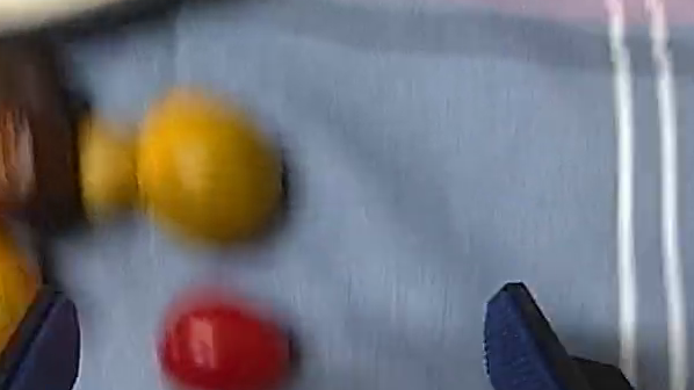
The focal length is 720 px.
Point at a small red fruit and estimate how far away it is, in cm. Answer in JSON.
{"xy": [226, 345], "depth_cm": 16.3}
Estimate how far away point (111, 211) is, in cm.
20.0
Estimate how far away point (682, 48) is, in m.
0.193
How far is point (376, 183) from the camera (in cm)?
19.8
